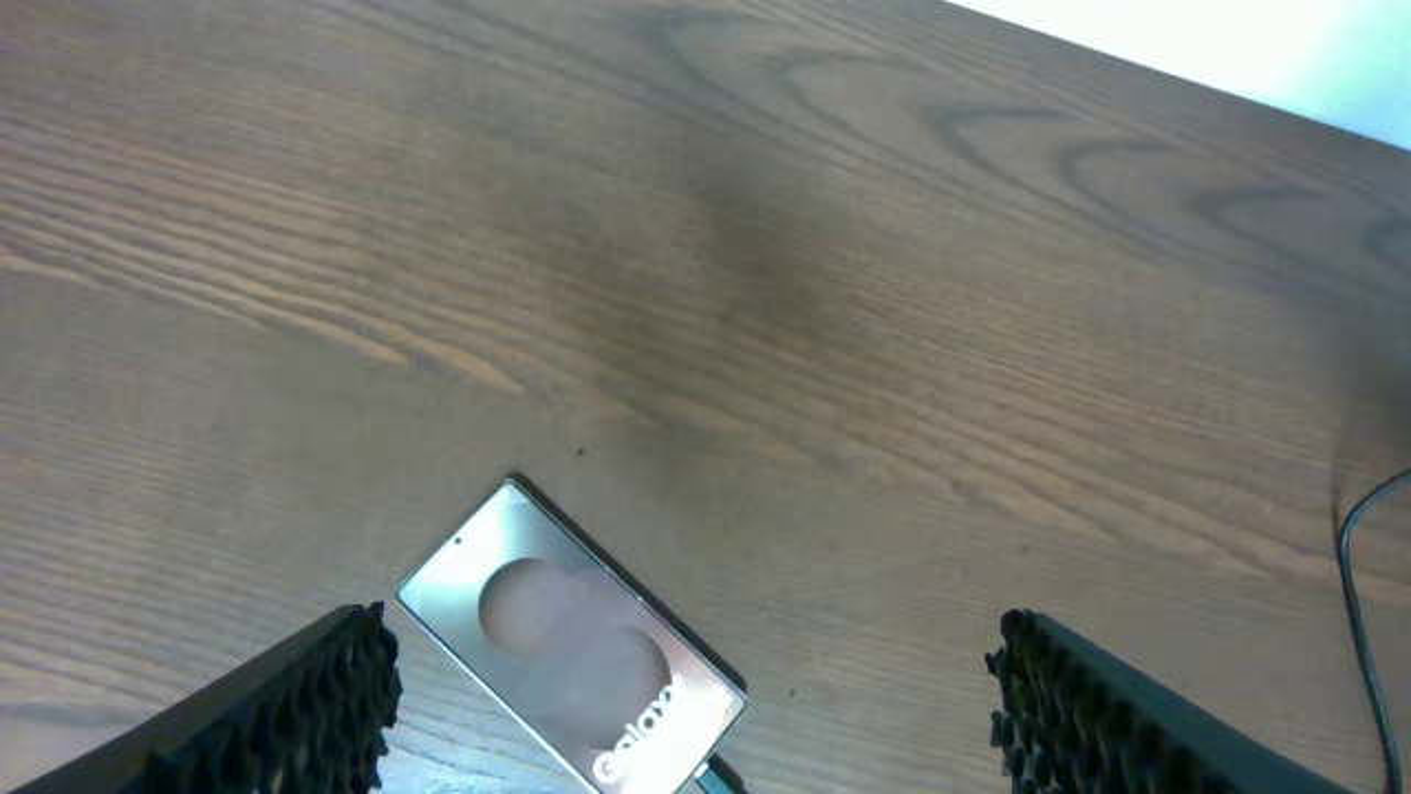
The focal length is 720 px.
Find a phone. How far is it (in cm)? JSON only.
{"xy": [521, 596], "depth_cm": 34.8}
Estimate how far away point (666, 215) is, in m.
0.42
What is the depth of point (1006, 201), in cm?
46.5
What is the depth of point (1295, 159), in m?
0.52
